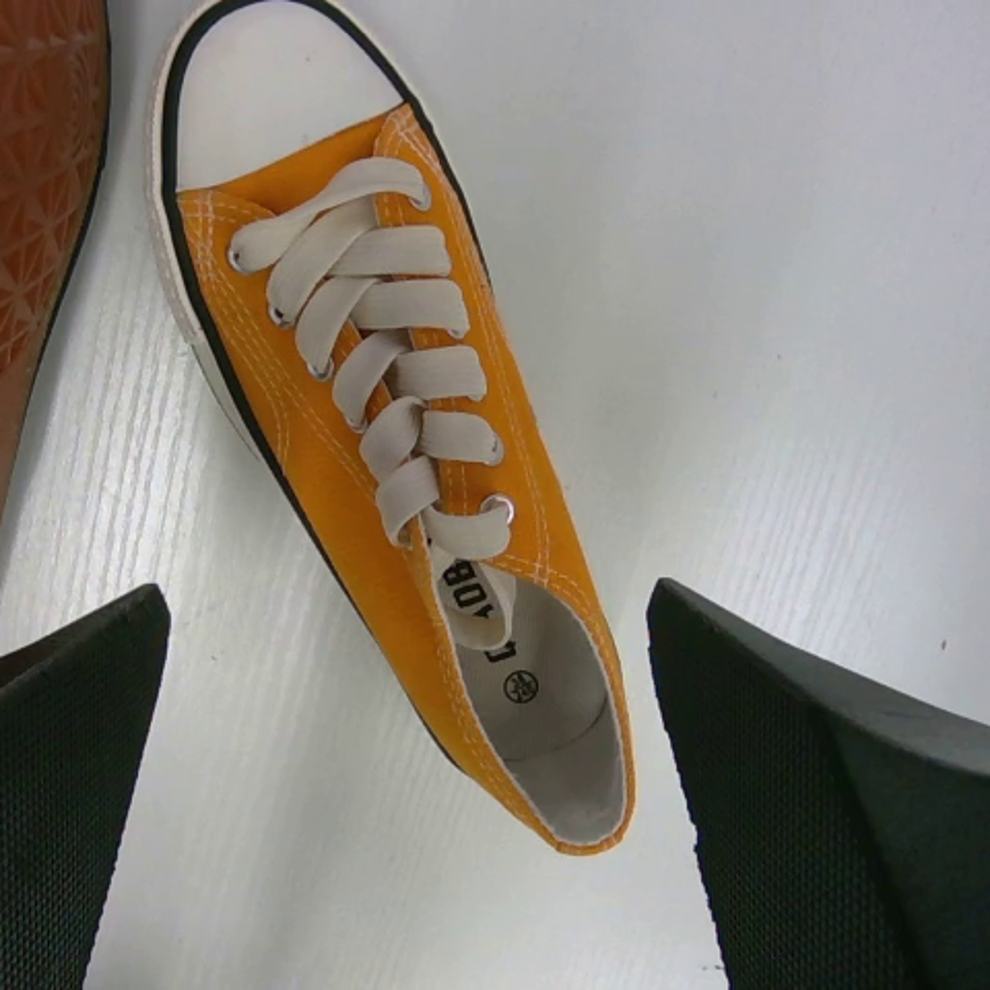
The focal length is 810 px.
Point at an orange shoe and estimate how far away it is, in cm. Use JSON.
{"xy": [322, 267], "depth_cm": 20.2}
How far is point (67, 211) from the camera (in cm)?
21.1
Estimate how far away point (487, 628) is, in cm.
23.6
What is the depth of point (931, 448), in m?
0.292
